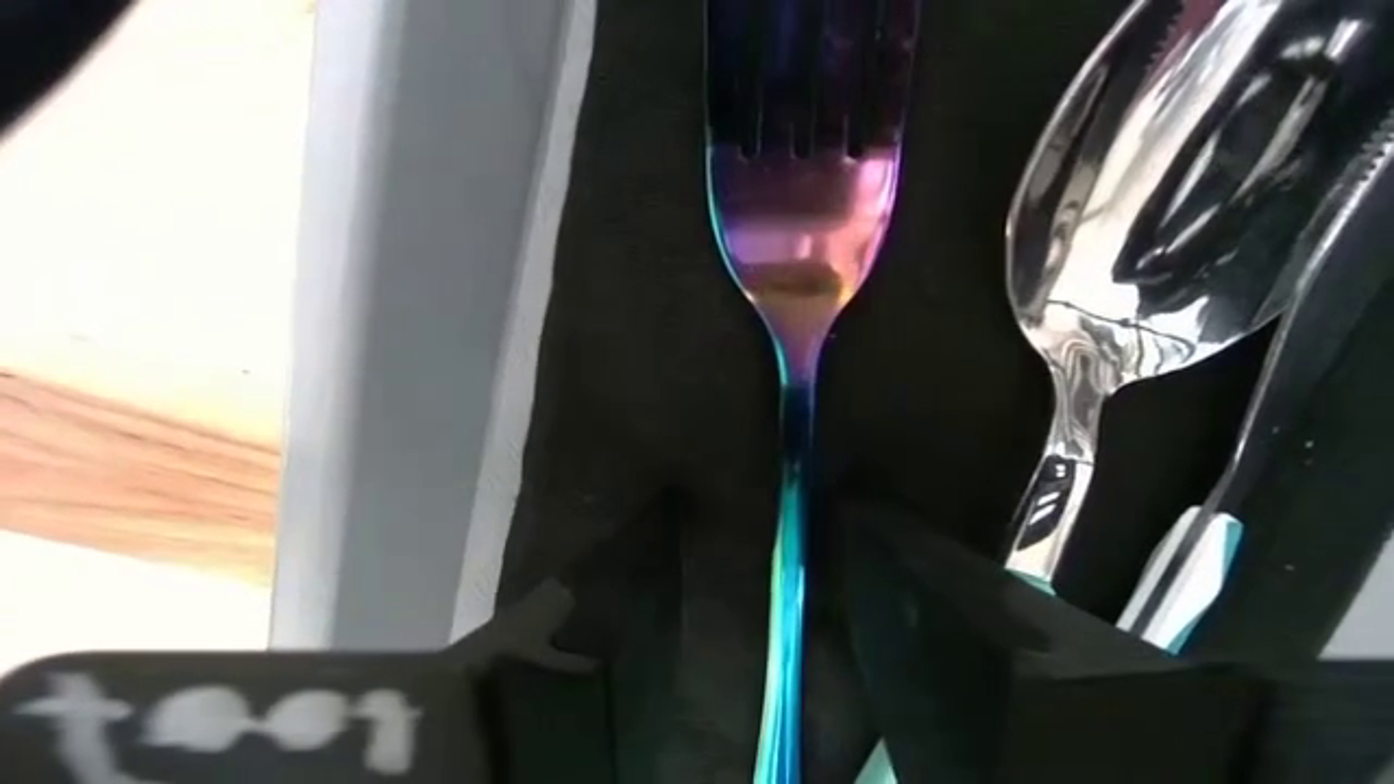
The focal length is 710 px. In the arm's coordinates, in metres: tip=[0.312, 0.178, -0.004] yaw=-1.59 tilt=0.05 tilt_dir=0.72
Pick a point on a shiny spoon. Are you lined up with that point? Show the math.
Shiny spoon: at (1133, 218)
Going straight down, the gripper lands at: (767, 522)
Gap right in the picture ~ 0.045 m
Gap up in the picture ~ 0.047 m
Picture right, in the arm's axes = (cos(yaw), sin(yaw)) = (cos(-1.59), sin(-1.59)) = (-0.019, -1.000)
Picture up, in the arm's axes = (-sin(yaw), cos(yaw)) = (1.000, -0.019)
Move = gap right * picture right + gap up * picture up = 0.045 * (-0.019, -1.000) + 0.047 * (1.000, -0.019) = (0.046, -0.046) m
New position = tip + move = (0.312, 0.178) + (0.046, -0.046) = (0.358, 0.132) m
Length of the move = sqrt(0.046**2 + (-0.046)**2) = 0.065 m
Lined up (within 0.02 m)? 0.065 >= 0.02, so no
